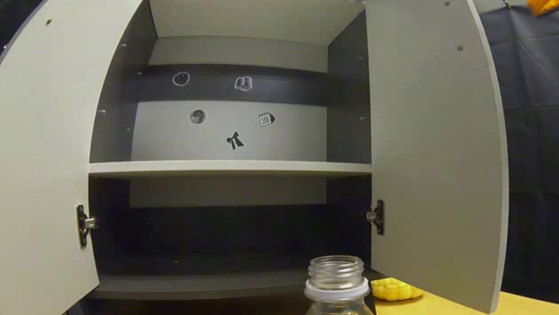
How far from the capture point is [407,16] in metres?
0.387

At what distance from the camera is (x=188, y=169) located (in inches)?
15.59

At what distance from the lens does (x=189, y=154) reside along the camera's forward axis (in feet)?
2.206

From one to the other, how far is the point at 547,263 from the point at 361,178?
37.16 inches

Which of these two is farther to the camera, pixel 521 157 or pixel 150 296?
pixel 521 157

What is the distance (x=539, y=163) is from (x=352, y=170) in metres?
0.912

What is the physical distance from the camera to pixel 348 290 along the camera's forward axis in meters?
0.114

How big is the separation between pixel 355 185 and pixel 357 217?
0.070 m

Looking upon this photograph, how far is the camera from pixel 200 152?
0.679m

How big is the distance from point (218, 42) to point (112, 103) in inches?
15.07

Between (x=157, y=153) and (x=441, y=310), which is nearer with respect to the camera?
(x=441, y=310)

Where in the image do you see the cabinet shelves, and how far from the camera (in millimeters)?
[229, 169], 403 millimeters

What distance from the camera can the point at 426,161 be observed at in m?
0.328

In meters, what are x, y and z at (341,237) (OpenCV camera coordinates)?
(0.124, 0.183, 0.542)

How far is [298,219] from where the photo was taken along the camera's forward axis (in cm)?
66.1

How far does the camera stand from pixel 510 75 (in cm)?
88.4

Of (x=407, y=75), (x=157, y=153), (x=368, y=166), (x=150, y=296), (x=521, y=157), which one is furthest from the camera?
(x=521, y=157)

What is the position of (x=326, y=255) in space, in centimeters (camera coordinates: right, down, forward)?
(9.2, 22.4, 53.8)
